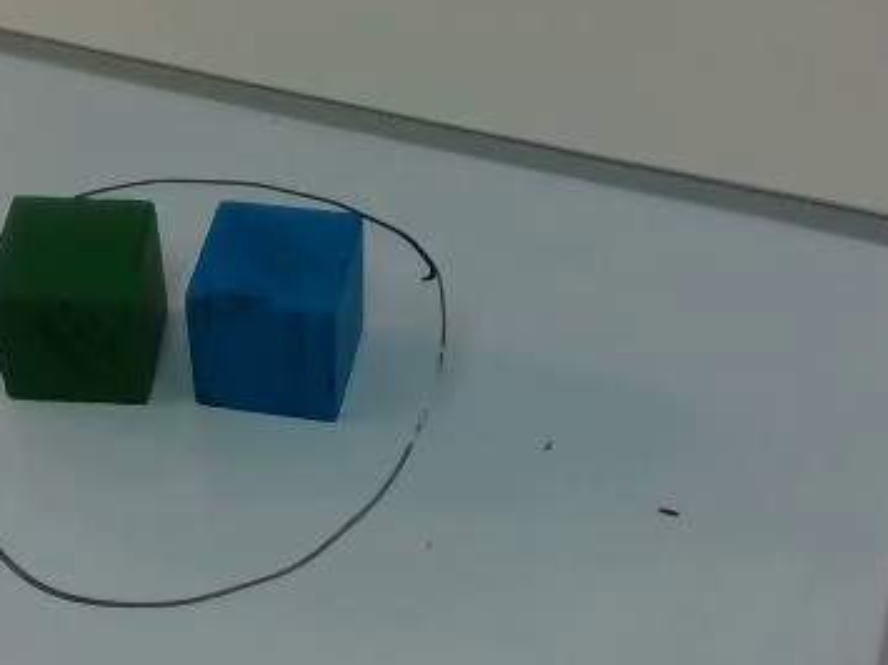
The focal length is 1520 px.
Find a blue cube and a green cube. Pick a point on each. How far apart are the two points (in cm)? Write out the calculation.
Blue cube: at (278, 308), depth ≈ 46.8 cm
Green cube: at (78, 298), depth ≈ 47.4 cm
Difference across the image ≈ 6.2 cm
Depth difference = 47.4 - 46.8 = 0.6 cm
Total distance = √(difference across the image² + depth difference²) = √(6.2² + 0.6²) = 6.2 cm
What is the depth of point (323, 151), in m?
0.60
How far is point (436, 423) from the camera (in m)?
0.50
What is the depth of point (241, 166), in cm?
59.9
